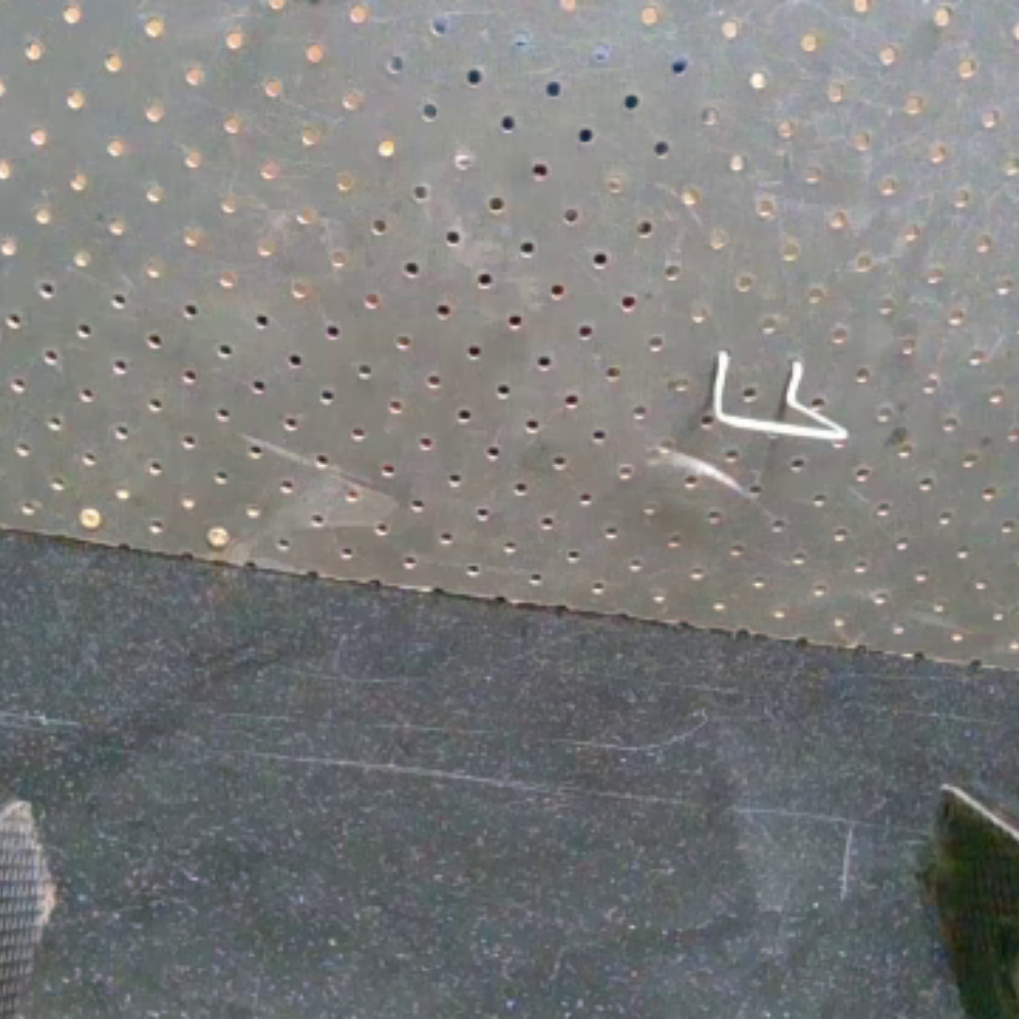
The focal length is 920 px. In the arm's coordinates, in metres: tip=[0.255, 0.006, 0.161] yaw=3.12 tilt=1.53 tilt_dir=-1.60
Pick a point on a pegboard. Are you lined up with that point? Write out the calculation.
Pegboard: at (273, 281)
Spot straight below the gripper: below the image
Gap right in the image ≈ -0.082 m
Gap up in the image ≈ 0.255 m
Image right, in the arm's axes = (cos(yaw), sin(yaw)) = (cos(3.12), sin(3.12)) = (-1.000, 0.022)
Image up, in the arm's axes = (-sin(yaw), cos(yaw)) = (-0.022, -1.000)
Move = gap right × image right + gap up × image up = -0.082 × (-1.000, 0.022) + 0.255 × (-0.022, -1.000) = (0.076, -0.257) m
Target = tip + move = (0.255, 0.006) + (0.076, -0.257) = (0.331, -0.251) m
Length of the move = √(0.076² + (-0.257)²) = 0.268 m
Lined up (within 0.02 m)? 0.268 ≥ 0.02, so no
